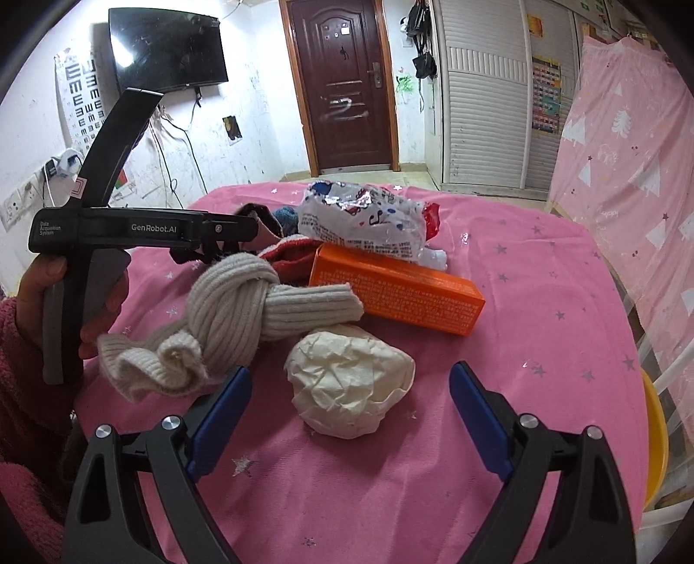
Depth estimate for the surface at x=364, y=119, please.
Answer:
214.5 centimetres
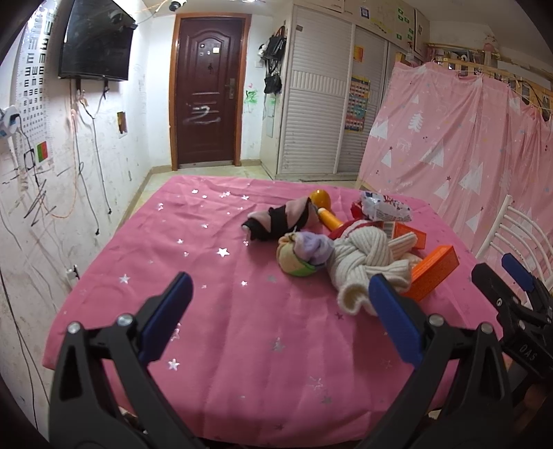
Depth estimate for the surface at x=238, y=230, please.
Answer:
27.2 centimetres
